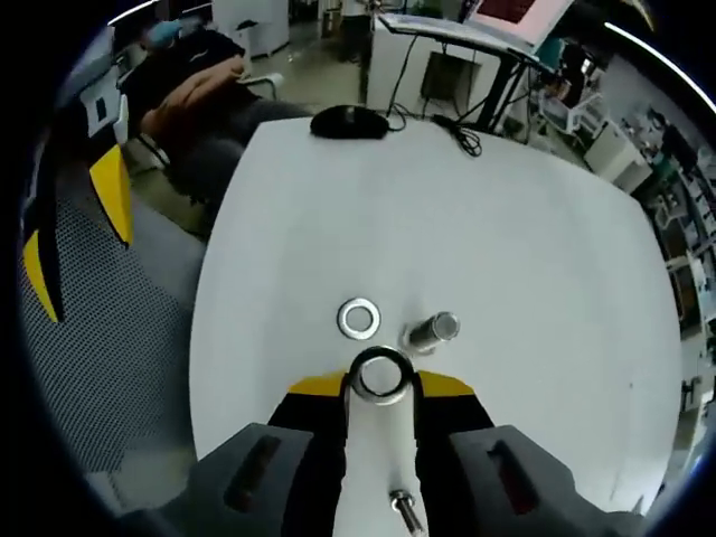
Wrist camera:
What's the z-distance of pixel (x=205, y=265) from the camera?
Along the camera's viewing axis, pixel (x=205, y=265) is 203 mm out.

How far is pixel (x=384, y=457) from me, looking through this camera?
The image puts pixel (x=384, y=457) at a depth of 149 mm.

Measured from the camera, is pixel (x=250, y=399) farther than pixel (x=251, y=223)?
nope

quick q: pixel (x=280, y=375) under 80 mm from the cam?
nope

